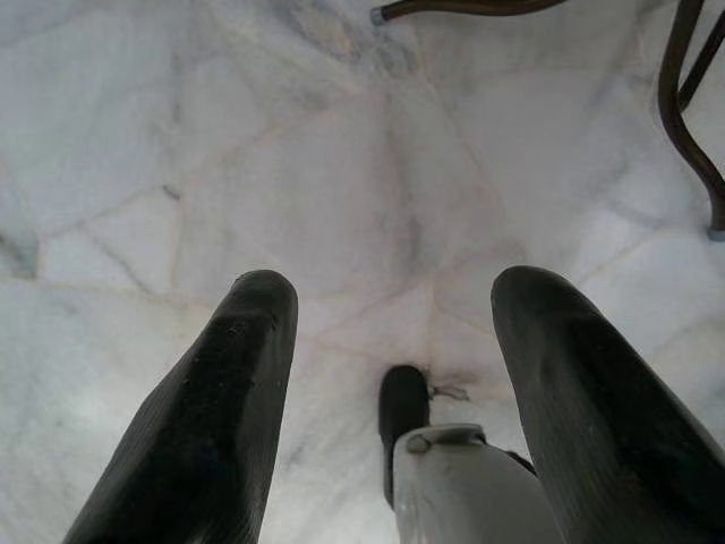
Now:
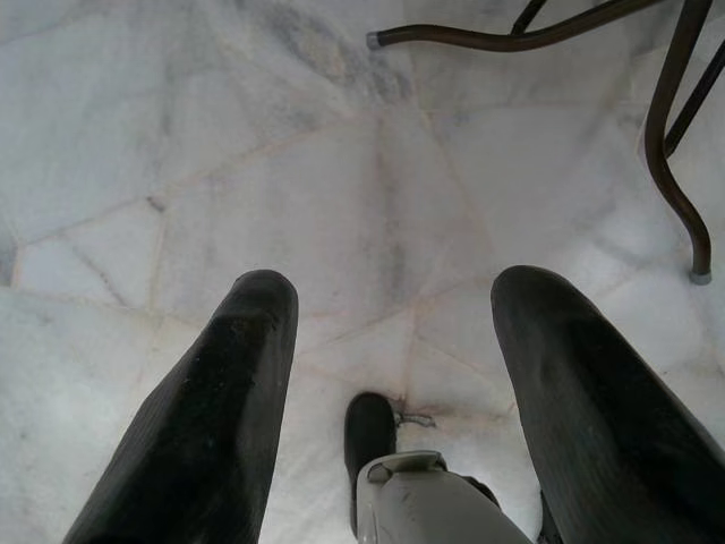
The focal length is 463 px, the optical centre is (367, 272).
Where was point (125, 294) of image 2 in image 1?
[147, 282]
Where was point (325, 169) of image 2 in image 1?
[336, 147]
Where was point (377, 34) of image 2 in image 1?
[381, 9]
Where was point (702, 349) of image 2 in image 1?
[724, 305]
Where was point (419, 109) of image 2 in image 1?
[426, 82]
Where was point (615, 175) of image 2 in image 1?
[627, 136]
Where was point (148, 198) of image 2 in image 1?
[164, 187]
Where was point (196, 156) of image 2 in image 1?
[208, 143]
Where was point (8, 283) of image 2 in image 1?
[33, 277]
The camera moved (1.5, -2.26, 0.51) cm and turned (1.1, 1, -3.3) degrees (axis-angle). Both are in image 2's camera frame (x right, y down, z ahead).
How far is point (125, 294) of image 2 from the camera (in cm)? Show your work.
In image 1: (147, 282)
Lens distortion: small
Corrected for the turn = (147, 282) rotated by (-1.1, -1, 3.3) degrees = (136, 278)
Shift in y = 278 - 294 = -16 px
Pixels from centre = 278 - 272 = 6 px
Depth = (focal length × move down - pixels from centre × move ahead) / shift = (463 × (-2.26) - 6 × 0.51) / (-16) = (-1046.38 - 3.06) / (-16) = -1049.44 / (-16) = 65.6 cm
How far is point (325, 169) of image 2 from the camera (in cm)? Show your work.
In image 1: (336, 147)
Lens distortion: small
Corrected for the turn = (336, 147) rotated by (-1.1, -1, 3.3) degrees = (335, 155)
Shift in y = 155 - 169 = -14 px
Pixels from centre = 155 - 272 = -117 px
Depth = (focal length × move down - pixels from centre × move ahead) / shift = (463 × (-2.26) - (-117) × 0.51) / (-14) = (-1046.38 - (-59.67)) / (-14) = -986.71 / (-14) = 70.5 cm
